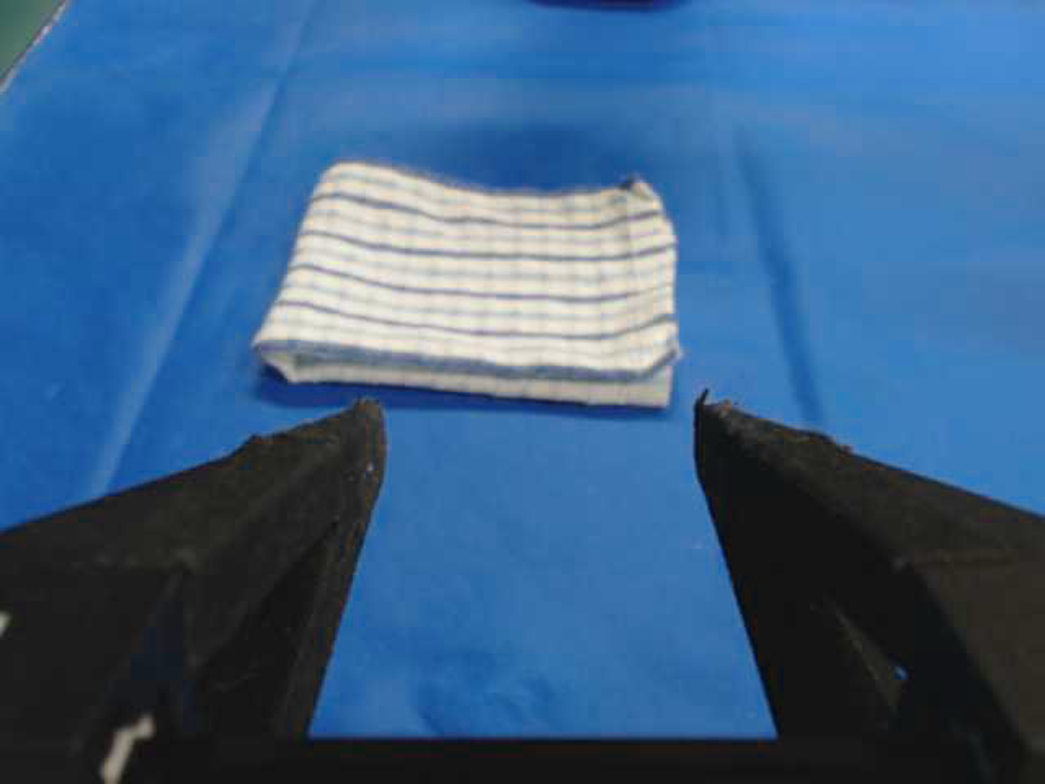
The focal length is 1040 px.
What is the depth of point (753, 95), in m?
0.630
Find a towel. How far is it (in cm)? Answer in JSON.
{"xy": [426, 281], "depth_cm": 49.0}
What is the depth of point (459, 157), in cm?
58.0
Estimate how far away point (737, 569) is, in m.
0.147
